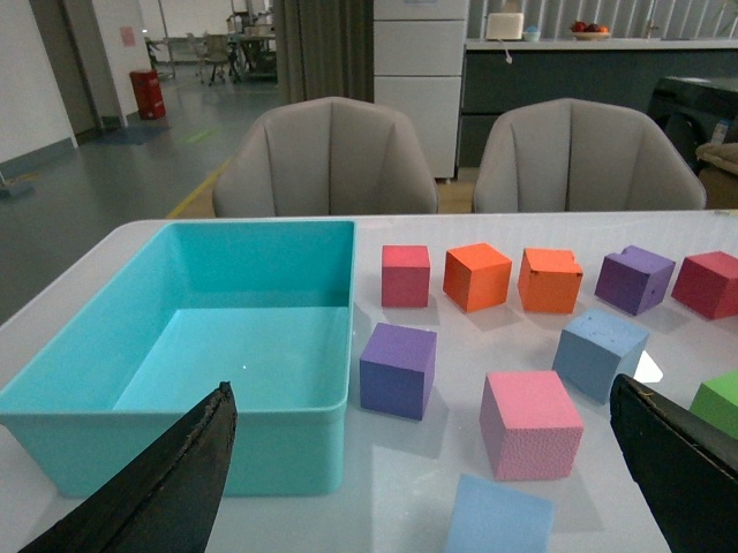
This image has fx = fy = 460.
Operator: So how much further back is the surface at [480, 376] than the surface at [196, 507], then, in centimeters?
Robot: 39.6
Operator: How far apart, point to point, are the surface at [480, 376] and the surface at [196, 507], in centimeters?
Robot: 42.6
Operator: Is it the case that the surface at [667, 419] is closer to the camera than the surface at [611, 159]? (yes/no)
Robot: yes
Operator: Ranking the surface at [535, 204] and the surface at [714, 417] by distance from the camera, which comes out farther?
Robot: surface at [535, 204]
